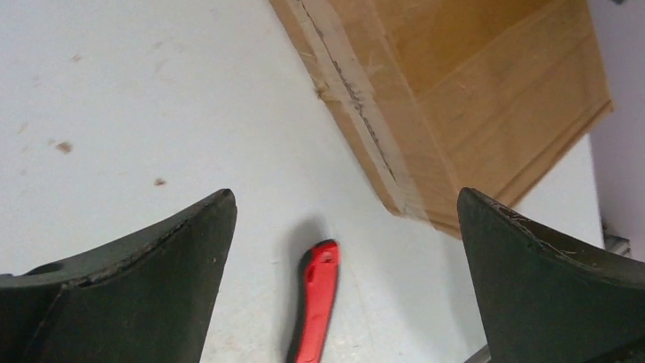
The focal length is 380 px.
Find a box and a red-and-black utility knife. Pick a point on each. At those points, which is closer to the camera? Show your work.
Box: pixel (439, 25), depth ≈ 25.5 cm
Red-and-black utility knife: pixel (319, 263), depth ≈ 34.9 cm
Depths: 25.5 < 34.9
Closer to the camera: box
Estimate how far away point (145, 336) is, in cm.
8.4
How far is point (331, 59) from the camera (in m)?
0.301
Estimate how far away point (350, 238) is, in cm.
38.9
